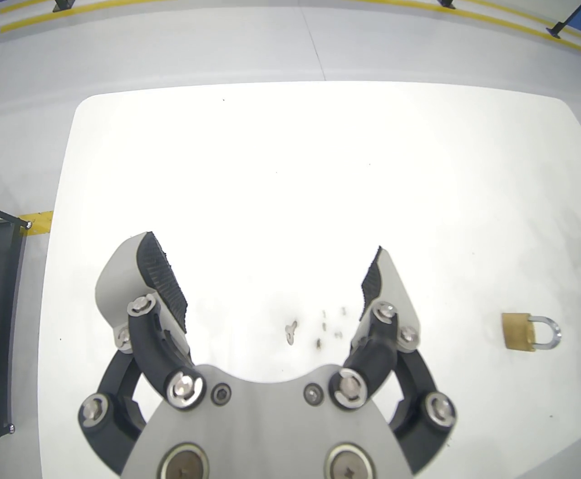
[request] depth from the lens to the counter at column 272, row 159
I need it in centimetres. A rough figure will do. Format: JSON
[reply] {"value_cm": 30}
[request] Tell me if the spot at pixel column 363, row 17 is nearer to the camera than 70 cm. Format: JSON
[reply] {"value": false}
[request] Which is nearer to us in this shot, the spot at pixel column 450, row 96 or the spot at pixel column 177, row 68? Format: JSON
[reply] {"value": "spot at pixel column 450, row 96"}
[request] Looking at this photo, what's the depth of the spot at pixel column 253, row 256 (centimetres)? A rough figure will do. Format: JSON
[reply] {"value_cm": 26}
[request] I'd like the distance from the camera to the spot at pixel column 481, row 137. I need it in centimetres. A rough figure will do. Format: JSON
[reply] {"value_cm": 34}
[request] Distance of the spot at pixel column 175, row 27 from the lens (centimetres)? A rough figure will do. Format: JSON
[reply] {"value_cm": 127}
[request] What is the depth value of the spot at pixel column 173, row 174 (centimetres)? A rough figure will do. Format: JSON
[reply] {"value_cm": 28}
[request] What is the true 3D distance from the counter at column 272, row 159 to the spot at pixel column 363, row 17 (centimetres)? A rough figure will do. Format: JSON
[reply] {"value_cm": 197}
